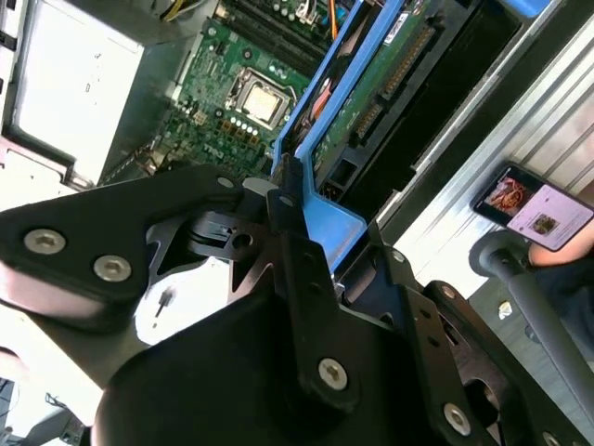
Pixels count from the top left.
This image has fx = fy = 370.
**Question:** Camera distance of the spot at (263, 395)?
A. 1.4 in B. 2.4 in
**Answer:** B

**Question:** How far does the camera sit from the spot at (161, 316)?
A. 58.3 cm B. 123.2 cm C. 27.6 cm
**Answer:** A

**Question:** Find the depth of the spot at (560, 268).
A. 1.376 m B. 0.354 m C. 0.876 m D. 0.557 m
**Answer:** D

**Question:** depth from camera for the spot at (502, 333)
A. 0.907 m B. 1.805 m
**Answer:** B

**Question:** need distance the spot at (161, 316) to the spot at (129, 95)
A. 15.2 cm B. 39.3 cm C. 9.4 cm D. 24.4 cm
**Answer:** B

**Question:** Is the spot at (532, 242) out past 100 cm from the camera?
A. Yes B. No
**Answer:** B

